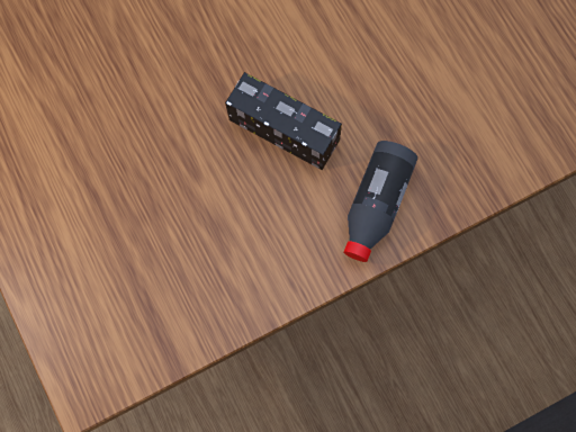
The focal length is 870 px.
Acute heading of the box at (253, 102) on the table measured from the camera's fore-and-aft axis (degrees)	56 deg
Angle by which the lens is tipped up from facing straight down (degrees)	14 deg
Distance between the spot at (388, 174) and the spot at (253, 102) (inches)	7.1 inches
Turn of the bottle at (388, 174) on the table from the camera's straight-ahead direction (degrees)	27 deg
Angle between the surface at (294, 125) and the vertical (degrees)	90 deg
